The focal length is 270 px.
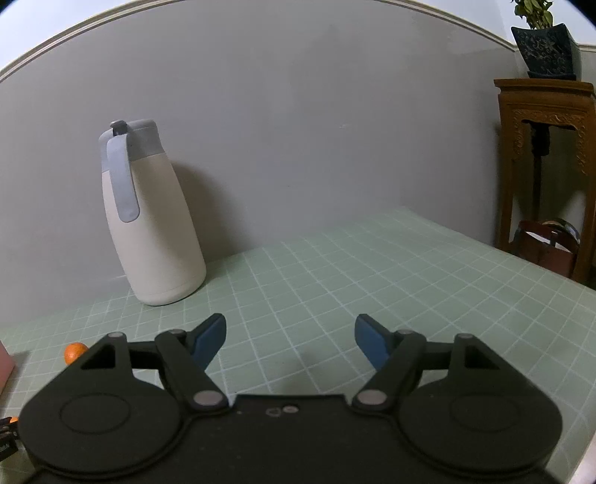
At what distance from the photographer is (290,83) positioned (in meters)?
0.449

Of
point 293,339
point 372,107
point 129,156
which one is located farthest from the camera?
point 372,107

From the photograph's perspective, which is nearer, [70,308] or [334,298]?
[334,298]

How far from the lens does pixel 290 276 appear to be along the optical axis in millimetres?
388

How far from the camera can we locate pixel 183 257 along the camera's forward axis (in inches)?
14.37

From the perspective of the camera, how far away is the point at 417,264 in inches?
13.82

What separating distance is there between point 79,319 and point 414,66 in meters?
0.883

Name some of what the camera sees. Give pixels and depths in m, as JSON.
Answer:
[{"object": "thermos jug", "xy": [152, 223], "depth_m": 0.324}]

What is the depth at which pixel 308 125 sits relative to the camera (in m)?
0.483

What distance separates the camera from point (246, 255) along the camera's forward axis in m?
0.491

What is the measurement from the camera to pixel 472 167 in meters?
0.645

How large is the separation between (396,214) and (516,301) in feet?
1.198

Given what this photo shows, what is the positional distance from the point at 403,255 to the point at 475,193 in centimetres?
51.4

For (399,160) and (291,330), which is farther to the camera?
(399,160)

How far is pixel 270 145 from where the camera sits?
0.474 m

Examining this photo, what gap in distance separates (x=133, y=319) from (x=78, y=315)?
16.0cm

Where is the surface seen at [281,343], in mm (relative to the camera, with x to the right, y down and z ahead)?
(-12, 88, 259)

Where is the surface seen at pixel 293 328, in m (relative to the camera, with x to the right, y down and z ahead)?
(0.000, 0.078, 0.278)
